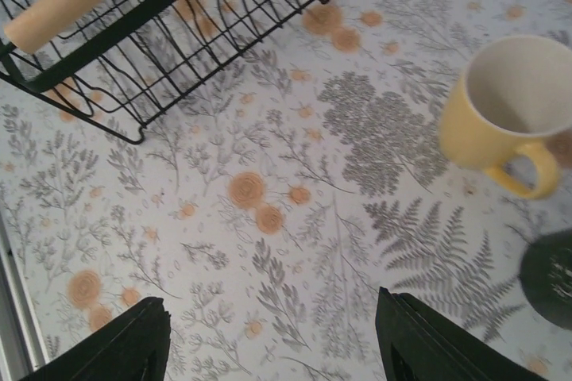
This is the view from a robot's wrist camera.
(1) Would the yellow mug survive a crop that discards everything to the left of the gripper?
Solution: yes
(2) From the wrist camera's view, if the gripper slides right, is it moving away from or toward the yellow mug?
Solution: toward
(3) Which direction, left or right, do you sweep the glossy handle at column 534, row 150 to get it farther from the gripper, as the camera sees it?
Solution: right
